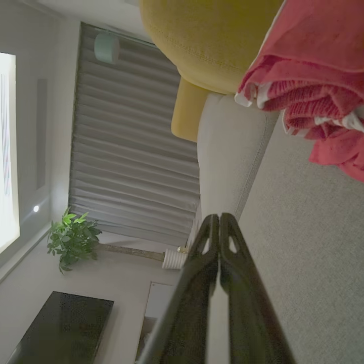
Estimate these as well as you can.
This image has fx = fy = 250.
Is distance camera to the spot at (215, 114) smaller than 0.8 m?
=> No
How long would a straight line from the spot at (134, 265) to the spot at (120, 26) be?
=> Approx. 3.10 m
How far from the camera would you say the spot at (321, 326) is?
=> Approx. 0.17 m
